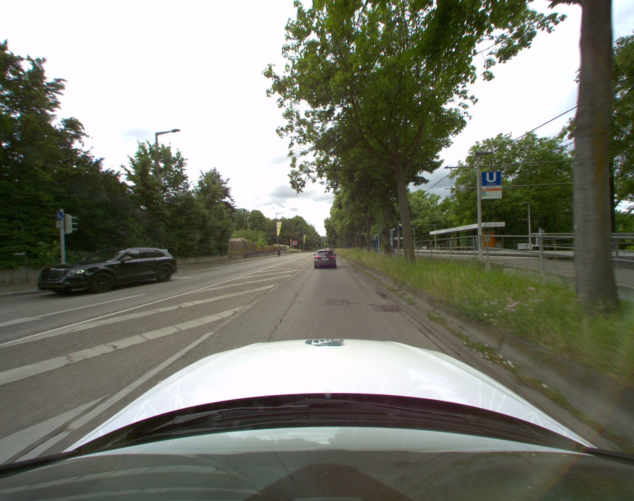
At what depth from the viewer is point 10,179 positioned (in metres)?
10.8

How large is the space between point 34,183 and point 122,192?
4.44 meters

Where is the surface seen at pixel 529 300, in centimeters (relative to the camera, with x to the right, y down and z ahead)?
(264, 65, 302)

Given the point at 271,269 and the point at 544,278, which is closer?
the point at 544,278

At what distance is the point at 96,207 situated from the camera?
44.4ft

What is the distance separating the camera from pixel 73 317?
16.9 feet

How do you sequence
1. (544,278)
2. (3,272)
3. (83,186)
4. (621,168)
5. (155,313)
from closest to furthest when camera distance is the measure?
(544,278)
(155,313)
(3,272)
(83,186)
(621,168)

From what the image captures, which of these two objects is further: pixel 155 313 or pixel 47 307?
pixel 47 307

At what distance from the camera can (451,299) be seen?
463 centimetres

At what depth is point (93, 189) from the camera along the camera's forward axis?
43.2 ft

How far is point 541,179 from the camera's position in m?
24.5

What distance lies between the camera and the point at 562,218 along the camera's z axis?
28119 mm

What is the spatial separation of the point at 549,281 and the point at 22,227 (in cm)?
1940

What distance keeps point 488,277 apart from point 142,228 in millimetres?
20286

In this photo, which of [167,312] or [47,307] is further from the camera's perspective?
[47,307]

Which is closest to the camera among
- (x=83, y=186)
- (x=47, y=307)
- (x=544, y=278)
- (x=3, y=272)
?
(x=544, y=278)

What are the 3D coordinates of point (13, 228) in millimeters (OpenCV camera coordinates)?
(-13703, -895, 10559)

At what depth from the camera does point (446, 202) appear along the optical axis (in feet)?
210

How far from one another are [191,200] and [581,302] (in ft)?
80.4

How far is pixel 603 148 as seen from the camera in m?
3.34

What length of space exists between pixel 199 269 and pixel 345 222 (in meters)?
19.2

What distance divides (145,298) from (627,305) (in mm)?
10255

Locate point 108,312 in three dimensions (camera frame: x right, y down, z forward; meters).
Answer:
(-5.13, 1.49, 5.70)
